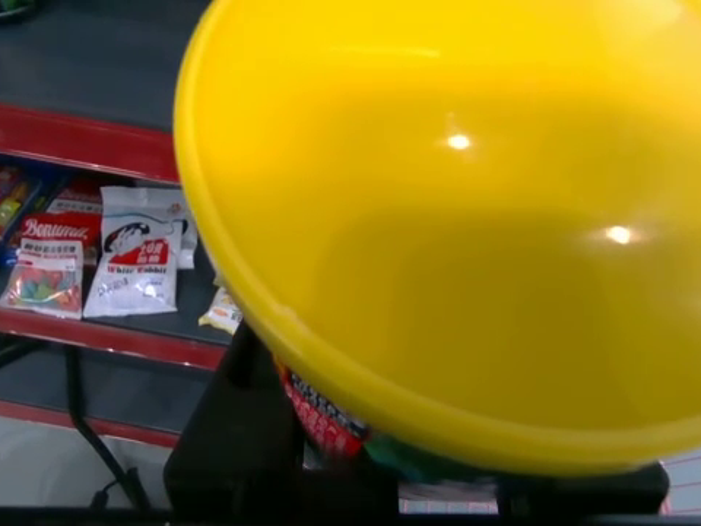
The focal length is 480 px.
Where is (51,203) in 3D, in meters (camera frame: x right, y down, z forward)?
(-0.521, -0.103, 0.831)

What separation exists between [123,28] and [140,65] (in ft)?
0.223

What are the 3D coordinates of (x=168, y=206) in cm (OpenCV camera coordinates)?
(-30.1, -9.3, 78.9)

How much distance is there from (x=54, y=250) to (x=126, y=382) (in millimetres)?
431

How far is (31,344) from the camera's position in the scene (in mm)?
1084

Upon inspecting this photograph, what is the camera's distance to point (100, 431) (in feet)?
3.413

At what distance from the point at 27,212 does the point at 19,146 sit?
493mm

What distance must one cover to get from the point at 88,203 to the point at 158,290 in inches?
9.12

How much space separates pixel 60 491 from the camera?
1025mm

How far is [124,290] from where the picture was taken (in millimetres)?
730

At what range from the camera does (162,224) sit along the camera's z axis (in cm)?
77.0

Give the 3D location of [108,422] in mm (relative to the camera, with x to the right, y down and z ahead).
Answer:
(-518, 342, 1022)

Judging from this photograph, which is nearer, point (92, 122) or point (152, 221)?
point (92, 122)

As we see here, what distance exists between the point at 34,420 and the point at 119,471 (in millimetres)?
230

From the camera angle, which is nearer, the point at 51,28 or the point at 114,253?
the point at 51,28

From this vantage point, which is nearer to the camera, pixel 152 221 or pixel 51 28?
pixel 51 28

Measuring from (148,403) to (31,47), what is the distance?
0.809 meters

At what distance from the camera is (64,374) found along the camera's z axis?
1068mm

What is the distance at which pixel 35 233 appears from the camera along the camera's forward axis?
751mm

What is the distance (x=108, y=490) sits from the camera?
1023 mm

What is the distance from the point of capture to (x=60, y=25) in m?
0.448
